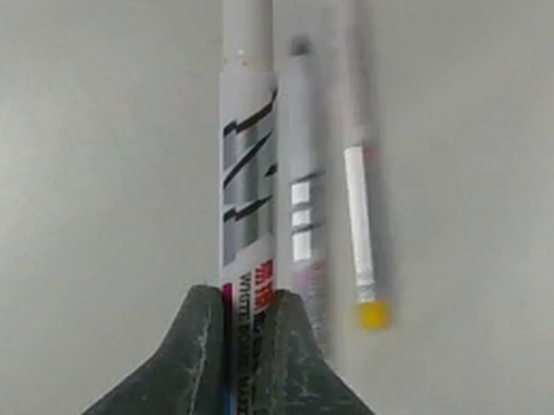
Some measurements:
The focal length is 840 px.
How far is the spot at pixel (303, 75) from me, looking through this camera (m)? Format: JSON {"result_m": 0.254}
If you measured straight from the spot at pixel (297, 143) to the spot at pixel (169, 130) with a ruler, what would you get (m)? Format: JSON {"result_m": 0.039}
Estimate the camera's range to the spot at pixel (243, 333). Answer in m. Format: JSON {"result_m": 0.123}
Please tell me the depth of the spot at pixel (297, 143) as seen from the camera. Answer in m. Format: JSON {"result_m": 0.250}
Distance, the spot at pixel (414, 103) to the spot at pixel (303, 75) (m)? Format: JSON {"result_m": 0.035}
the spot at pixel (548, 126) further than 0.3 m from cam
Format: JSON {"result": false}
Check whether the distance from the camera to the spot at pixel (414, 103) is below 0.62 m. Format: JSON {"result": true}
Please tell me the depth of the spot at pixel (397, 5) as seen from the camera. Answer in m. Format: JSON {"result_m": 0.259}
